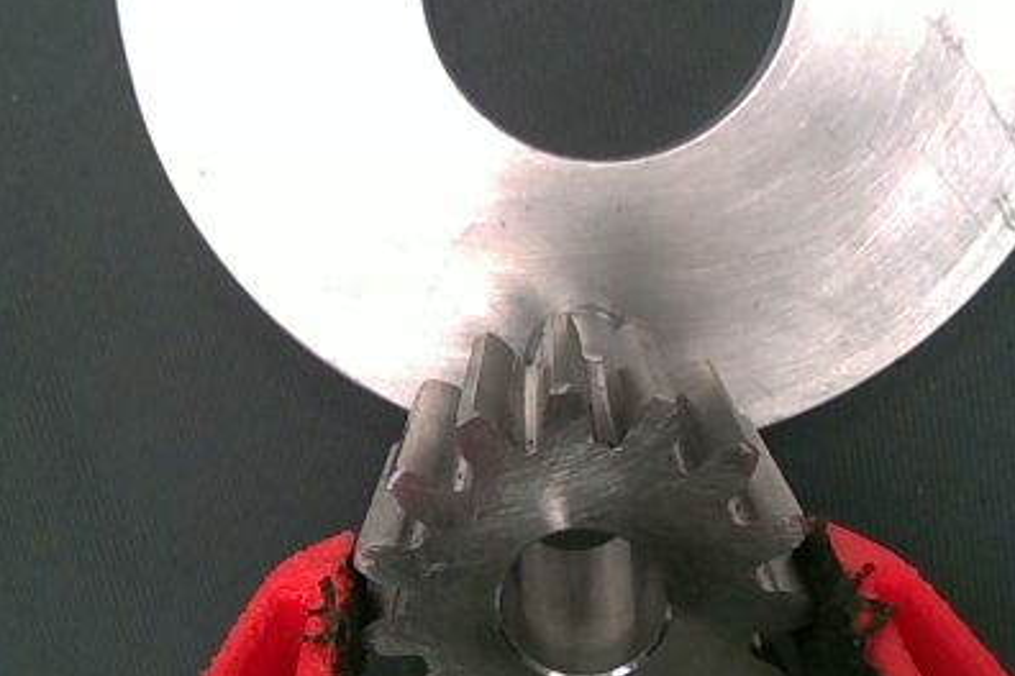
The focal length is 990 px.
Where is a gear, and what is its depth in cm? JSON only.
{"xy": [583, 482], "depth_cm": 8.3}
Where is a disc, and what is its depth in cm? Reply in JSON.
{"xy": [795, 244], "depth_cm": 13.8}
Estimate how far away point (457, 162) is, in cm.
13.6
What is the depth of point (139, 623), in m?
0.162
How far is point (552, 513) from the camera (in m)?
0.084
